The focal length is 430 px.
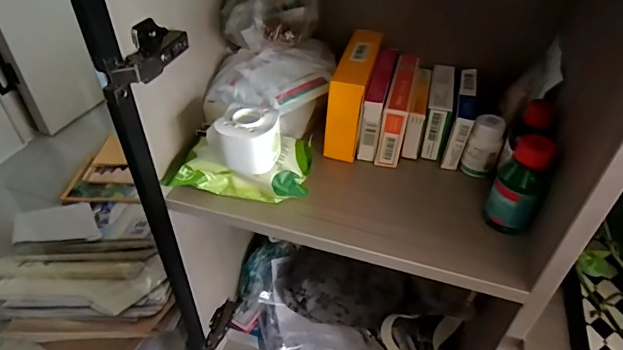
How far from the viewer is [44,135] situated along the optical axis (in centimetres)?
126.4

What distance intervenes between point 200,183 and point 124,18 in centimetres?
17.3

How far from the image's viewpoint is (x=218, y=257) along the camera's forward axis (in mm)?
628

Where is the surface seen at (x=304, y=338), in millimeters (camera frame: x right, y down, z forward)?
(-11, 264, 692)

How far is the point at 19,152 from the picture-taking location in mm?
1221

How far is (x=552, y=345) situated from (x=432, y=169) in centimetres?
21.2

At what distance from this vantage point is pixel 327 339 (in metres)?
0.70

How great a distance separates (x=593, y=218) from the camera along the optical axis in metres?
0.31

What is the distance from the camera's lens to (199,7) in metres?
0.44

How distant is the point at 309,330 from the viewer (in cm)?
70.4

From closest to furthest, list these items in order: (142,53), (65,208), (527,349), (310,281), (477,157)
1. (142,53)
2. (527,349)
3. (477,157)
4. (310,281)
5. (65,208)

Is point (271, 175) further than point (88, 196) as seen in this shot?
No

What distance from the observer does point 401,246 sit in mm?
453

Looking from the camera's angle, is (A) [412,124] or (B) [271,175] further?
(A) [412,124]

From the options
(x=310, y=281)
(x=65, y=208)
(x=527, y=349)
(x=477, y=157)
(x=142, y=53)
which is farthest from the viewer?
(x=65, y=208)

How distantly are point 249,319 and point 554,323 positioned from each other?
46.2cm

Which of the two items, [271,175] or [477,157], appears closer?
[271,175]

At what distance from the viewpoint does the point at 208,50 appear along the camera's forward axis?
0.48 metres

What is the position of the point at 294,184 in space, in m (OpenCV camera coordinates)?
(-0.017, 0.009, 0.423)

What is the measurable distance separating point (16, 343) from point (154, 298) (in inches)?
9.50

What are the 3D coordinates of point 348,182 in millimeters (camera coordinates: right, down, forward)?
(43, 9, 502)

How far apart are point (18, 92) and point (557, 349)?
4.420 feet

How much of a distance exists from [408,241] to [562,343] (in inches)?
6.66
